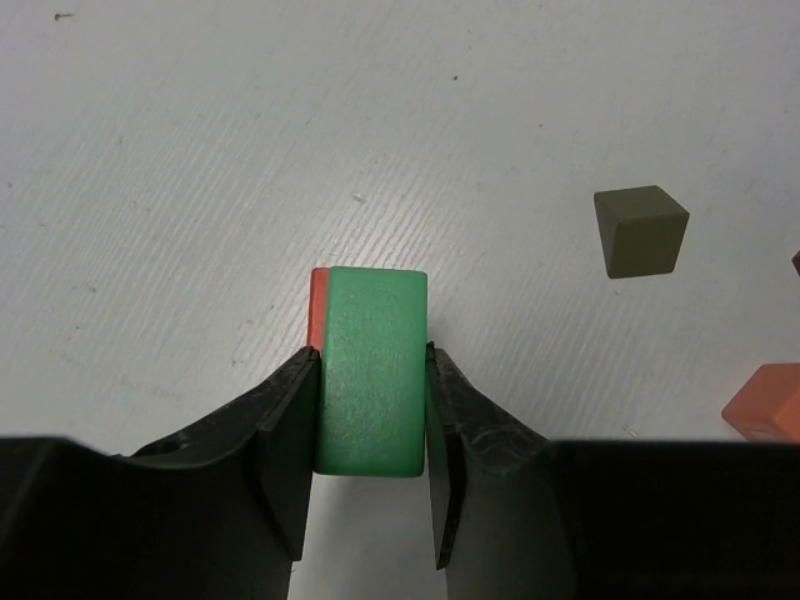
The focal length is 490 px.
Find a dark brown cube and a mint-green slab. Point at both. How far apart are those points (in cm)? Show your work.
Dark brown cube: at (640, 230), depth ≈ 19.8 cm
Mint-green slab: at (371, 319), depth ≈ 13.9 cm
Difference across the image ≈ 11.2 cm
Depth difference = 19.8 - 13.9 = 5.9 cm
Distance = √(difference across the image² + depth difference²) = √(11.2² + 5.9²) = 12.7 cm
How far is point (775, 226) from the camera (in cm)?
21.3
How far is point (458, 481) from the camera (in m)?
0.077
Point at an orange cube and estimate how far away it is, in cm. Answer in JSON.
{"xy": [765, 403], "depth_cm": 18.3}
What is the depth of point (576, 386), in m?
0.206
